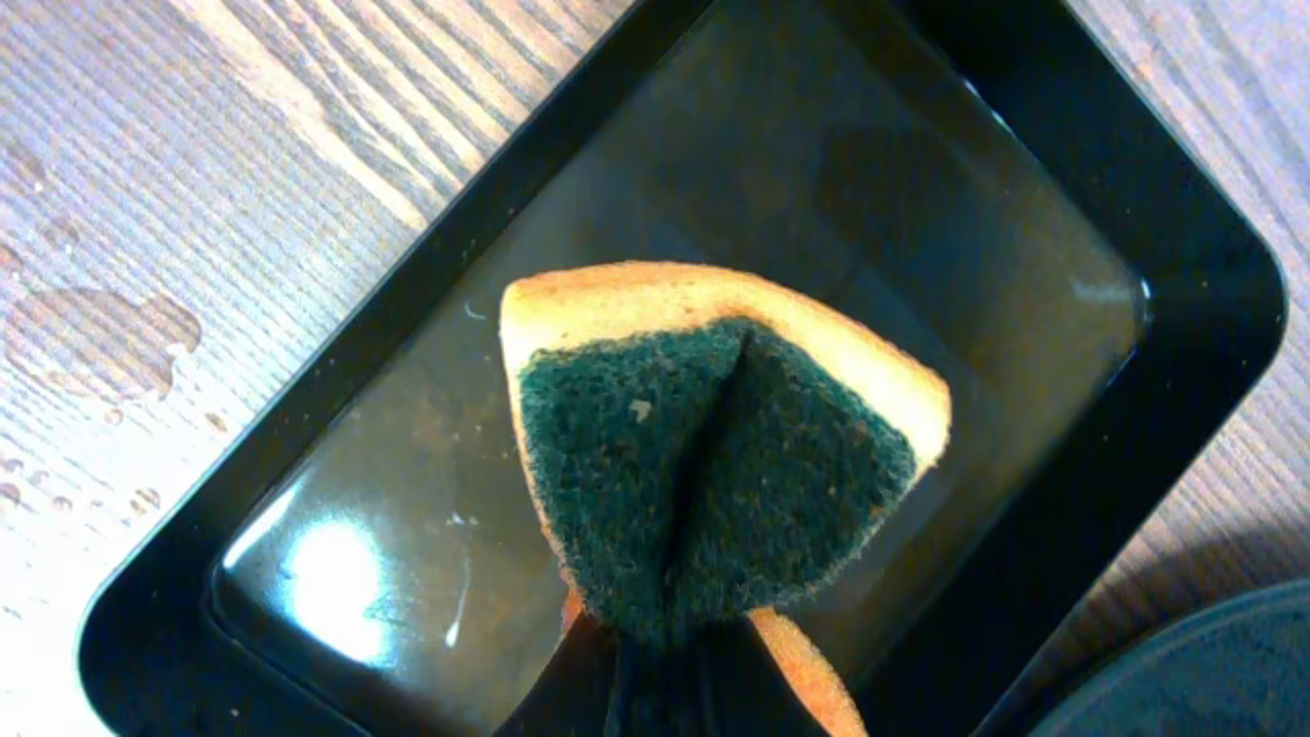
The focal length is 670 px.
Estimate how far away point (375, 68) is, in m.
0.176
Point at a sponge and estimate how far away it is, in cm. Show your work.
Pixel: (729, 422)
Edges: (716, 619), (728, 271)
Size in pixels = √((728 - 716)² + (619 - 271)²) = 348 px
True size ≈ 4.0 cm
Depth = focal length × true size / size in pixels = 670 × 4.0 / 348 = 7.7 cm
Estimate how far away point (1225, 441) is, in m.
0.233
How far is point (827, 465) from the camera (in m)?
0.070
